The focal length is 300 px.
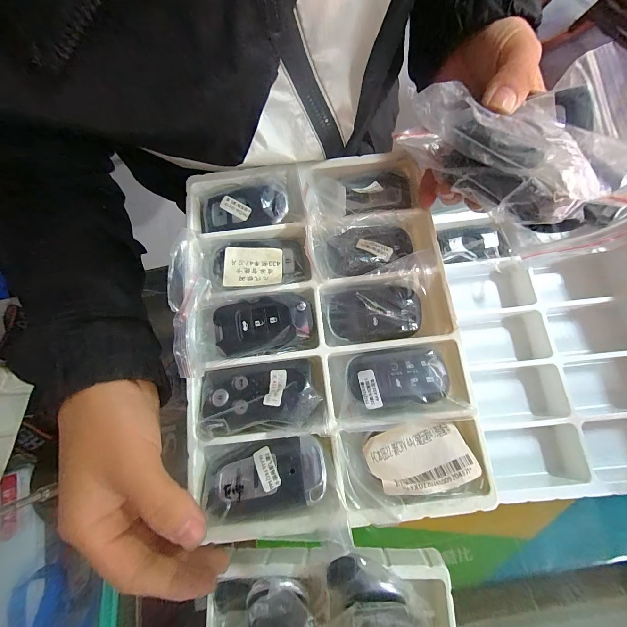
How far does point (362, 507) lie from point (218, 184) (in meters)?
0.235

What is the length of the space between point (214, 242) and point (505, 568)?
0.631 m

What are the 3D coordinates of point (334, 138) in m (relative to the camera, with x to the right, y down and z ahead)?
(0.015, -0.125, 0.212)

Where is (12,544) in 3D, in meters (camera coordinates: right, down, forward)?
(-0.231, 0.177, 0.229)

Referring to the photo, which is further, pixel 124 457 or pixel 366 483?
pixel 366 483

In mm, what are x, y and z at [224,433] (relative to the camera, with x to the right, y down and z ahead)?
(-52, 70, 175)

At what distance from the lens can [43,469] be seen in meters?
0.249

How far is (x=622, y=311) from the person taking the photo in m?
0.257

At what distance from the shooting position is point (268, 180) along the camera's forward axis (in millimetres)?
220

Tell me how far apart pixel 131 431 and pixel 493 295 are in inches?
11.79

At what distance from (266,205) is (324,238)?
0.168 ft

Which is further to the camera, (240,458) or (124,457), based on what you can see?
(240,458)

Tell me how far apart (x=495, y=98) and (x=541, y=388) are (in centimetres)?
22.7

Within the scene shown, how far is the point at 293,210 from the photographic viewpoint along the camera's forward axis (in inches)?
8.48

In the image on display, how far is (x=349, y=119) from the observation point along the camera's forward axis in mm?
207

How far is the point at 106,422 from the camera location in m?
0.147

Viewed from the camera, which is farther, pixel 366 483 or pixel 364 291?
pixel 364 291

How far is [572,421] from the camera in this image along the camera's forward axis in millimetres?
226

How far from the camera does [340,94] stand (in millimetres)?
197

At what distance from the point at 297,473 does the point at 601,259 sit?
1.037 ft

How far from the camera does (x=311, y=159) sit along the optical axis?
0.219m

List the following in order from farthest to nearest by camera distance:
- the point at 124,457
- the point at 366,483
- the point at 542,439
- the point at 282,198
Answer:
the point at 542,439 → the point at 282,198 → the point at 366,483 → the point at 124,457

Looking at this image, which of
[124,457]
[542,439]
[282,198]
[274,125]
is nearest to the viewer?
[124,457]
